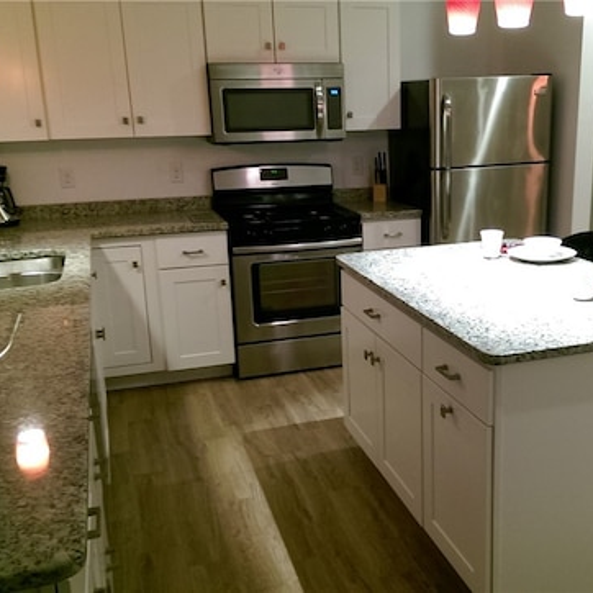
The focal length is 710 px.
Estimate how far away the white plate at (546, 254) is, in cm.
267.0
